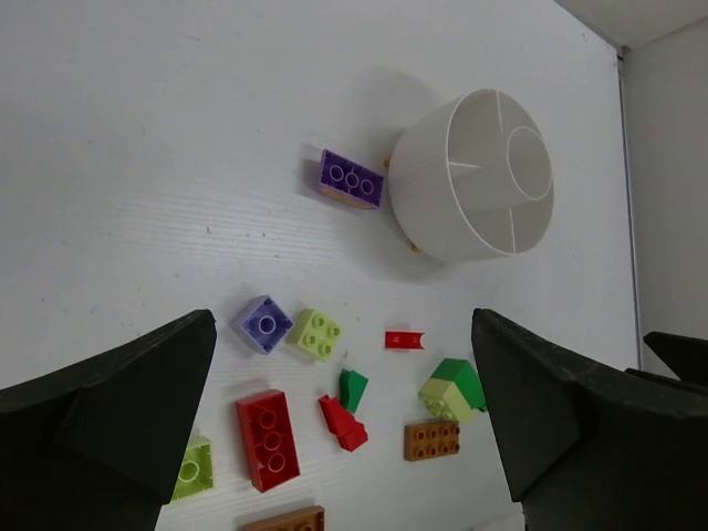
After turning the picture upside down, would the purple lego at (261, 323) end up nearer the bottom edge than the red lego at (263, 419)?
A. yes B. no
=> A
To push the red lego at (263, 419) toward the gripper, which side of it should your hand go on, right or left, as seen from the camera?
A. left B. right
=> A
